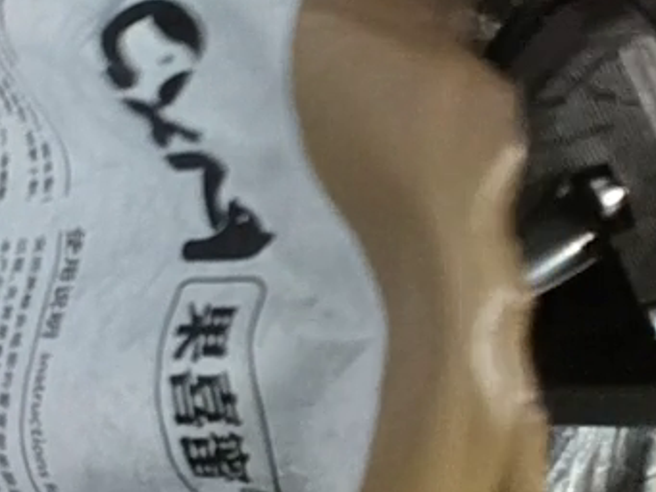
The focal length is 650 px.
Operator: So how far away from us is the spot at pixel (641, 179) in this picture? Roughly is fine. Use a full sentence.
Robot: The distance between the lens and the spot at pixel (641, 179) is 7 centimeters.
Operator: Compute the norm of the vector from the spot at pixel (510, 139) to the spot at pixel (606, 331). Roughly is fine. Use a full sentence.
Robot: The Euclidean distance from the spot at pixel (510, 139) to the spot at pixel (606, 331) measures 4 centimeters.
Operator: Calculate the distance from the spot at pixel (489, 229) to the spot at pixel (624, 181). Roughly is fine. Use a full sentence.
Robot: The segment joining the spot at pixel (489, 229) and the spot at pixel (624, 181) has a length of 2 centimeters.
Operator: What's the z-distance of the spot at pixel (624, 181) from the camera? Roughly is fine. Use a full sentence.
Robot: In camera coordinates, the spot at pixel (624, 181) has a depth of 7 centimeters.
